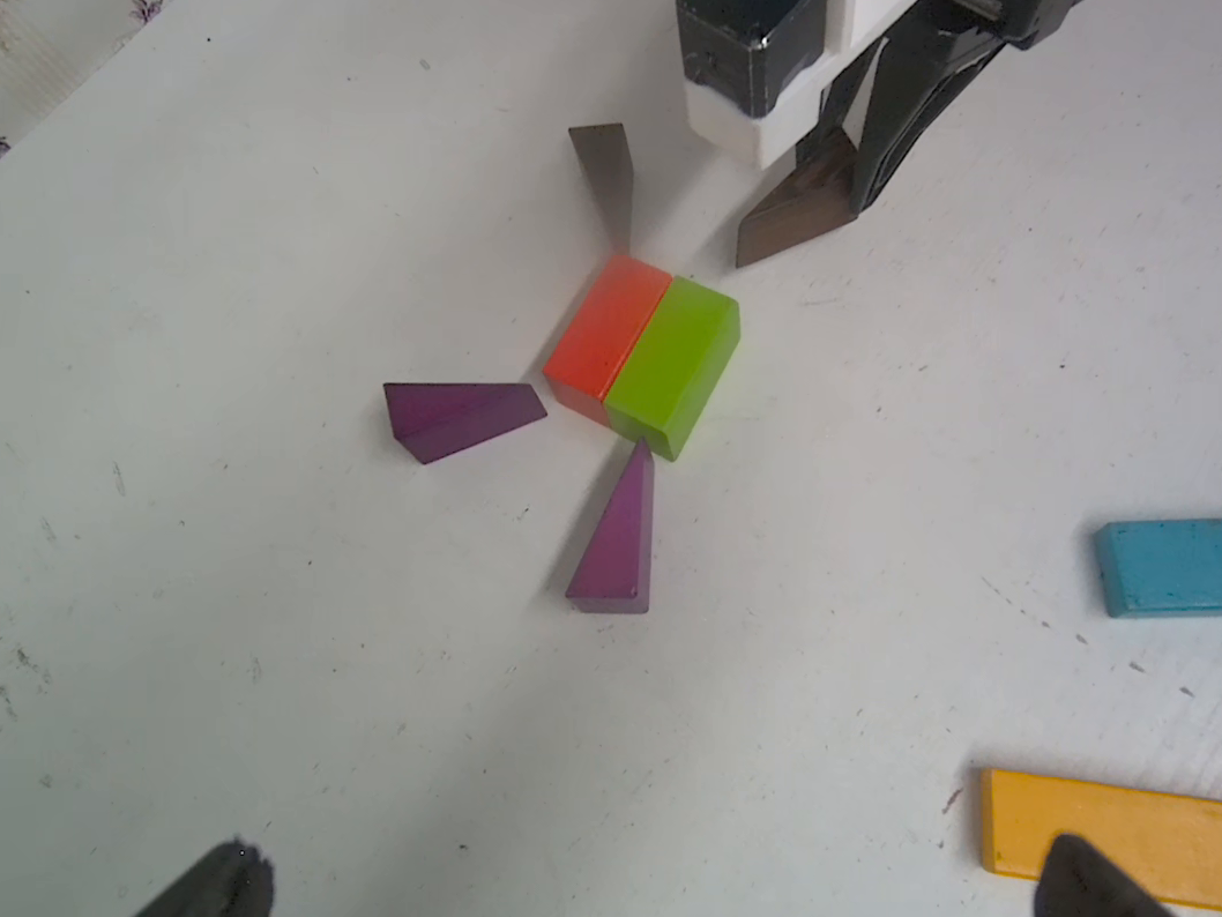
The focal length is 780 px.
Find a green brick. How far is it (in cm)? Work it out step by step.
Position in the image: (660, 394)
Endpoints: (636, 437), (713, 291)
Span in pixels = sqrt((713 - 636)^2 + (437 - 291)^2) = 165 px
Physical span: about 6.3 cm
Depth = focal length * physical span / span in pixels = 780 * 6.3 / 165 = 29.8 cm
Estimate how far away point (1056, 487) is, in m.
0.293
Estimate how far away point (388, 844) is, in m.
0.283
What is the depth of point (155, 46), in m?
0.468
